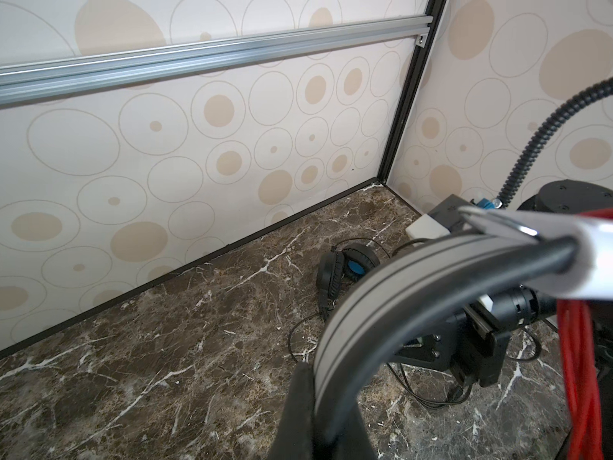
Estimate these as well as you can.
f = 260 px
Camera-to-spot at pixel <125, 369> range? Give it in centimeters. Reply in plain English. -> The scene depth at the spot at pixel <125, 369> is 51 centimeters.
how far away is the spot at pixel <205, 391> from the camera in this shot
Give it in centimeters. Reply in plain English. -> The range from the camera to the spot at pixel <205, 391> is 49 centimeters.
how much deeper in the frame is the spot at pixel <234, 183> than the spot at pixel <465, 406>
Give it in centimeters. Reply in plain English. -> How much farther the spot at pixel <234, 183> is than the spot at pixel <465, 406> from the camera: 14 centimeters.
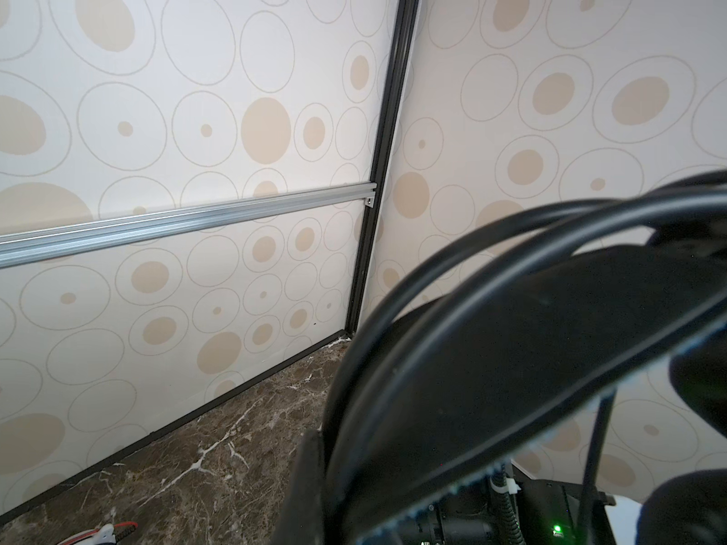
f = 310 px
Camera-to-spot at pixel <122, 354> range? Give it in centimeters. Reply in plain English. -> The scene depth at the spot at pixel <122, 354> is 50 centimeters.
how far away is the spot at pixel <552, 41> from the camera in this shot
Give it in centimeters. Reply in plain English. -> The range from the camera to the spot at pixel <552, 41> is 53 centimeters.
how much deeper in the frame is the spot at pixel <189, 237> than the spot at pixel <27, 148>
Give it in centimeters. Reply in plain English. -> How much farther the spot at pixel <189, 237> is than the spot at pixel <27, 148> from the camera: 19 centimeters.
